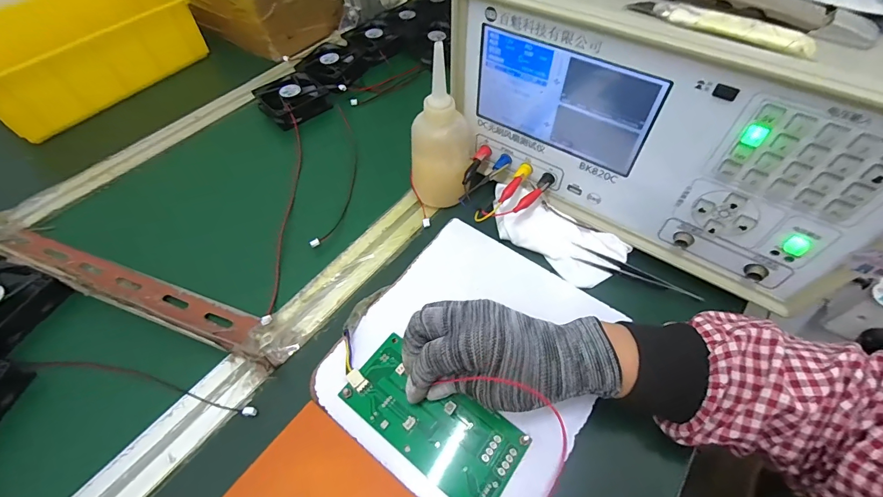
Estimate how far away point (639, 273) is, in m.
0.363
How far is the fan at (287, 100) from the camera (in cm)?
54.4
